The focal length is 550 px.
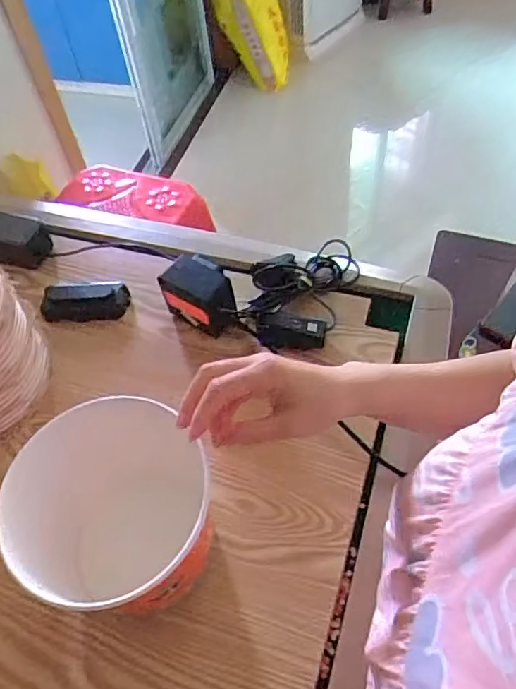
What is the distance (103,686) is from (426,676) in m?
0.291

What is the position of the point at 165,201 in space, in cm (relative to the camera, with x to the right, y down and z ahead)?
(-18.5, -28.5, 110.2)

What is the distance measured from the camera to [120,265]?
2.413 feet

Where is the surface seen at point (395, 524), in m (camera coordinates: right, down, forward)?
(0.113, 0.147, 0.452)

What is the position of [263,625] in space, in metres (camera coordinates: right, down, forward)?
(0.005, 0.244, 0.480)

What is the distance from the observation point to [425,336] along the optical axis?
2.286 feet

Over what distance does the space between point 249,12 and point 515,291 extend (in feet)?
5.157

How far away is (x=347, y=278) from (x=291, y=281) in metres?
0.085

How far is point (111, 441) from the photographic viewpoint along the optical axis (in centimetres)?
48.8

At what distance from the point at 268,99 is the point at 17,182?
1.640 metres

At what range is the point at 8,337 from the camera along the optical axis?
1.830 ft

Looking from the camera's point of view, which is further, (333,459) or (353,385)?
(333,459)

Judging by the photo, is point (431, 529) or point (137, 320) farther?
point (137, 320)

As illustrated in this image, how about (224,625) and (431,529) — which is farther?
(224,625)

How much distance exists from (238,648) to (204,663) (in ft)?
0.102

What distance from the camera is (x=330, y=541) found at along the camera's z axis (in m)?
0.519

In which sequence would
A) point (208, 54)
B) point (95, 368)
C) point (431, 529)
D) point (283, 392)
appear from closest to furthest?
1. point (431, 529)
2. point (283, 392)
3. point (95, 368)
4. point (208, 54)

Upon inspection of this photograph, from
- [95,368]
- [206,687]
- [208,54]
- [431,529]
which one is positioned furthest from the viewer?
[208,54]

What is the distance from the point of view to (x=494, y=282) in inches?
44.45

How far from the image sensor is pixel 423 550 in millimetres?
362

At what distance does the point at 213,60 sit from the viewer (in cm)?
223.8

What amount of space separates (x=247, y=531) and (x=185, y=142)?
88.55 inches

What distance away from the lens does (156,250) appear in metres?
0.765
